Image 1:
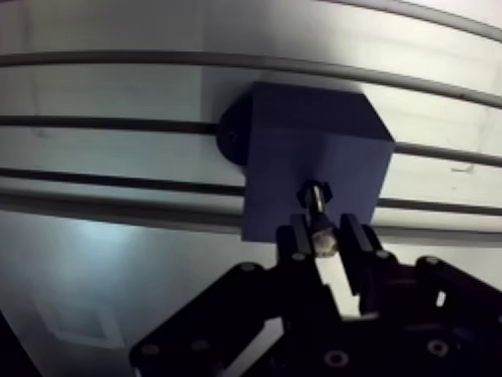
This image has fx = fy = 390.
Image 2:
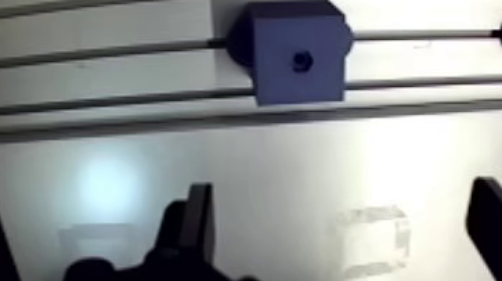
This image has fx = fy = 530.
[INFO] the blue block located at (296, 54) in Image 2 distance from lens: 43cm
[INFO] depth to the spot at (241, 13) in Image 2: 48cm
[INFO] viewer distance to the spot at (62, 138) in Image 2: 51cm
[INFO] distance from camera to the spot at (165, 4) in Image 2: 47cm
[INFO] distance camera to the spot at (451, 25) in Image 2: 49cm
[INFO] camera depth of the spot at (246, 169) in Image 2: 54cm
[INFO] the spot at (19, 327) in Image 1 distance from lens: 40cm
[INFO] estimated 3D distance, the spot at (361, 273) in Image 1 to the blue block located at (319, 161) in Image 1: 7cm
